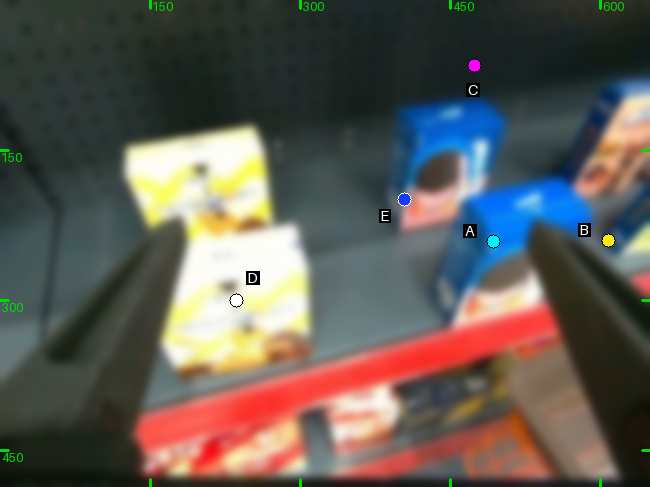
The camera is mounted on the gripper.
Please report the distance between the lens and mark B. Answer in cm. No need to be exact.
54
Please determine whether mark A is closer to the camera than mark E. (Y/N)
Y
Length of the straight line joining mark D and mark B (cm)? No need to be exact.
47
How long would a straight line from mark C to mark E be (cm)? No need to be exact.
26
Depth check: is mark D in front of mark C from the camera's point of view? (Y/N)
Y
